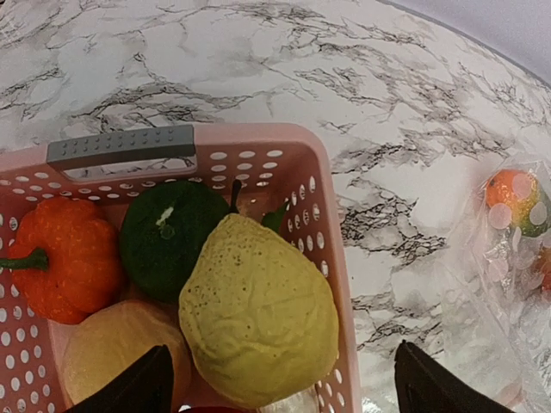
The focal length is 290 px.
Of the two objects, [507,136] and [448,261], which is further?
[507,136]

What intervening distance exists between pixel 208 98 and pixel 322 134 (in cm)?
10.1

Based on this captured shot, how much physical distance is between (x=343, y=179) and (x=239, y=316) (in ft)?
0.560

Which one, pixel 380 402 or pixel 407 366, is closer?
pixel 407 366

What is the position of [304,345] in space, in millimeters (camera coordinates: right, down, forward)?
(8, 47, 96)

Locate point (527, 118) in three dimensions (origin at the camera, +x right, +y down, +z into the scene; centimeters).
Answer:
(40.1, -15.3, 33.8)

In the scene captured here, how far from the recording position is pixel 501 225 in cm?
23.4

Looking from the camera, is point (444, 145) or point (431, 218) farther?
point (444, 145)

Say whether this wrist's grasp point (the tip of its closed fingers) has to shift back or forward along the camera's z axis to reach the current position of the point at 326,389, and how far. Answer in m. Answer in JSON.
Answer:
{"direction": "forward", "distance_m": 0.060}

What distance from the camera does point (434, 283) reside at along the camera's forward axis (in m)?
0.238

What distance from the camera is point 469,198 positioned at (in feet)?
0.877

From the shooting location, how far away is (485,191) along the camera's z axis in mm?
249

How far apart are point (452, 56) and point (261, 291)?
1.341 feet

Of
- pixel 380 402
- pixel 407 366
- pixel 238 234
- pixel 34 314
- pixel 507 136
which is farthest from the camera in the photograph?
pixel 507 136

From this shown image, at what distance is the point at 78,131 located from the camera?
0.647 ft

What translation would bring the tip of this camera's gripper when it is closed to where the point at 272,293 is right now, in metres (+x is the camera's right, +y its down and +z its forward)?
(-0.004, -0.025, 0.005)

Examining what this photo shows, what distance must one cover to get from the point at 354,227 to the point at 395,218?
4.2 centimetres

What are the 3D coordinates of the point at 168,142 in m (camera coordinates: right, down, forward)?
(-0.053, -0.033, 0.128)

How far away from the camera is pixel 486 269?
25.6 cm

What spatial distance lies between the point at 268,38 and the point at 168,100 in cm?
11.8

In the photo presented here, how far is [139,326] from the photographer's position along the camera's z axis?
13.1 cm

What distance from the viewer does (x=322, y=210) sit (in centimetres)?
14.3

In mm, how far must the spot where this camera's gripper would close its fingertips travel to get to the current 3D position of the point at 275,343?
9

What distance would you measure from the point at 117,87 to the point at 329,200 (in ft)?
0.688

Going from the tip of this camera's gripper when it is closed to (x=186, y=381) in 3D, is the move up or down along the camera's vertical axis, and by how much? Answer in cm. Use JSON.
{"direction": "down", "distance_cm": 4.3}

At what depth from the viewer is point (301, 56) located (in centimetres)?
25.5

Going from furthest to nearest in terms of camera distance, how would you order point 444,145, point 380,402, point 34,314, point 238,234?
point 444,145 > point 380,402 > point 34,314 > point 238,234
